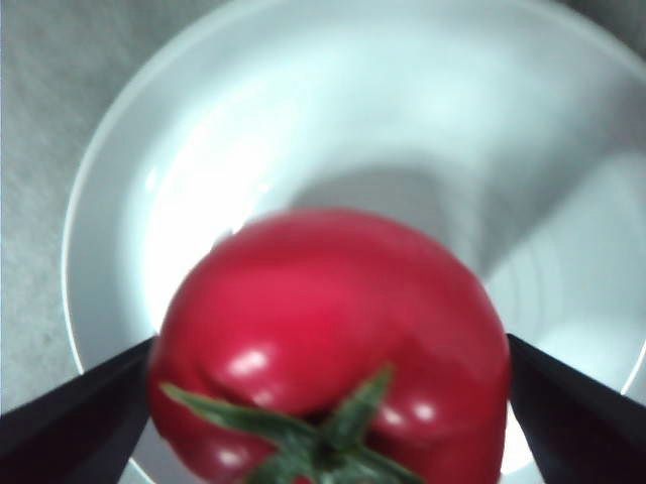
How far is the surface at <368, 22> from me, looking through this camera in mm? approximately 116 millimeters
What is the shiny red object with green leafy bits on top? A tomato
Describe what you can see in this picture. A red tomato with a green stem is between two dark gripper fingers, above a shiny white round dish on a grey surface.
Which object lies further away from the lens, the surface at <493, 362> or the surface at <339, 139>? the surface at <339, 139>
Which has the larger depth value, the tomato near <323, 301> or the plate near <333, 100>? the plate
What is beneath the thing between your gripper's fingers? A white, round dish is beneath it.
